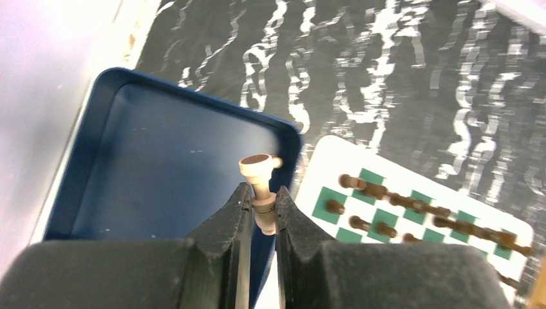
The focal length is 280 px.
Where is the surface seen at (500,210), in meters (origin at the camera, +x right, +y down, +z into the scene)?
(0.315, 0.072, 0.372)

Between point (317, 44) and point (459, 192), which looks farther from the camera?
point (459, 192)

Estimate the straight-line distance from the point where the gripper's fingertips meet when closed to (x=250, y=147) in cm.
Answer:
15.3

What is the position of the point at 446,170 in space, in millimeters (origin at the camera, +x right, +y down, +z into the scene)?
(229, 17, 354)

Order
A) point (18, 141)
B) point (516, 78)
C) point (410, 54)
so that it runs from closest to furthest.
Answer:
point (18, 141), point (410, 54), point (516, 78)

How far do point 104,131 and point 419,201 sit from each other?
36.3 cm

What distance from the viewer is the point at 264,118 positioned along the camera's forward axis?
0.269m

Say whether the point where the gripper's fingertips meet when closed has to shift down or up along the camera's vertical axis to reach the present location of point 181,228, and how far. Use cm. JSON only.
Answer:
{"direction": "down", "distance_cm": 5.6}

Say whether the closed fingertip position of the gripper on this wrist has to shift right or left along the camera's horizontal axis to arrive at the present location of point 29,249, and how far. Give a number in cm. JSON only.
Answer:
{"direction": "left", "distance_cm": 2.6}

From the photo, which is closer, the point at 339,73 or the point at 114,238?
the point at 114,238

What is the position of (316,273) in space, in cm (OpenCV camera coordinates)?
(0.7, 1.8, 4.2)

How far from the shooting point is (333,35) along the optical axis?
12.62 inches

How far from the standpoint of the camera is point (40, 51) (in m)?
0.259

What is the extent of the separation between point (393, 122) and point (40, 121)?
0.375 m

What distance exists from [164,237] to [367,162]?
0.241 metres

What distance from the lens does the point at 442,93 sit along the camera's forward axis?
0.351 metres

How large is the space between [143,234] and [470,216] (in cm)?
39.8

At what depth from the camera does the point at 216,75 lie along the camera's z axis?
0.294 m

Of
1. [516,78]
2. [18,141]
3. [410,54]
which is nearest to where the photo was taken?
[18,141]

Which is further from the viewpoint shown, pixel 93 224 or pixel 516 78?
pixel 516 78

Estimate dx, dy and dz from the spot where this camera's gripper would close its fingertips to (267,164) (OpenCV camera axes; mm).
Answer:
(2, -14, -15)

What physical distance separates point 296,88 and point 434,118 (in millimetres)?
185

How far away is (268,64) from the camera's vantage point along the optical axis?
12.02 inches

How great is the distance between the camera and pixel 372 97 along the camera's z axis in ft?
1.087

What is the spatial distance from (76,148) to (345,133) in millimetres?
268

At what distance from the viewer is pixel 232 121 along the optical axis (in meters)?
0.295

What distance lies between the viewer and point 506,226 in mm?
372
